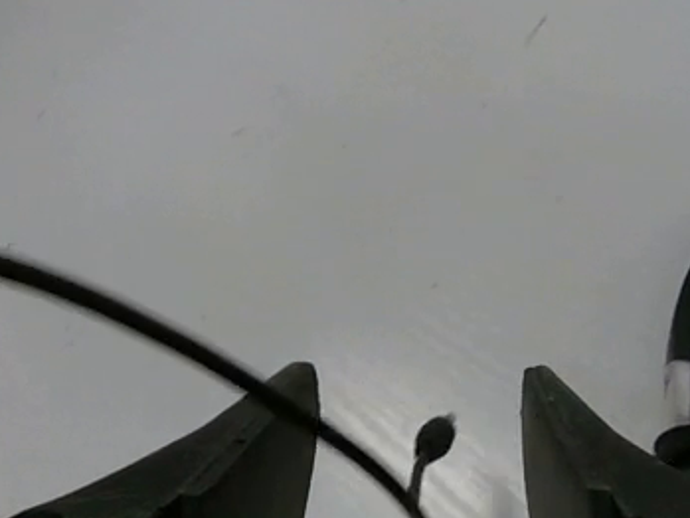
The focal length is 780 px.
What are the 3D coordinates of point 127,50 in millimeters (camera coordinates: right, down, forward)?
(-103, -100, 393)

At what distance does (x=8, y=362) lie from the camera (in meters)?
0.32

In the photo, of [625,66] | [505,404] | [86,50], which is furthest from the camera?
[86,50]

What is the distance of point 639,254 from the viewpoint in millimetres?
257

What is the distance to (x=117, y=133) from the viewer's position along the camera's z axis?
1.202 feet

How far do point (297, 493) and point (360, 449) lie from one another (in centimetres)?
12.0

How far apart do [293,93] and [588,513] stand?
28.8cm

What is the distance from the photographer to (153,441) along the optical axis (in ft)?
0.93

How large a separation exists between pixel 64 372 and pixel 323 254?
0.359 feet

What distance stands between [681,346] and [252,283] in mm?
161

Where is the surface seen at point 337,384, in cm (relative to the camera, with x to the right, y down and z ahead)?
(-0.2, 4.4, 27.1)

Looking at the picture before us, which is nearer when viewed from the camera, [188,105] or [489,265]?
[489,265]

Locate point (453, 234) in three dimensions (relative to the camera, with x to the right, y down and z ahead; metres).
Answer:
(0.040, -0.009, 0.284)

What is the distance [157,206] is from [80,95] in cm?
8.8

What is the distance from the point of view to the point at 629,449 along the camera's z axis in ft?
0.31

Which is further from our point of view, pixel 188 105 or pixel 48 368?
pixel 188 105

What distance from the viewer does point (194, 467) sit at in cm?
9.5

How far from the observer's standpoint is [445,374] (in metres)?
0.26

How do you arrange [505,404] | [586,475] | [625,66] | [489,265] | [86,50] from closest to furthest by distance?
1. [586,475]
2. [505,404]
3. [489,265]
4. [625,66]
5. [86,50]

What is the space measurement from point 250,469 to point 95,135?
0.977ft

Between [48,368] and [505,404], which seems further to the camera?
[48,368]

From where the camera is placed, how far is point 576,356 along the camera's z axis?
0.810ft

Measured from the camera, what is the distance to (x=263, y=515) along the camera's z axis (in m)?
0.11
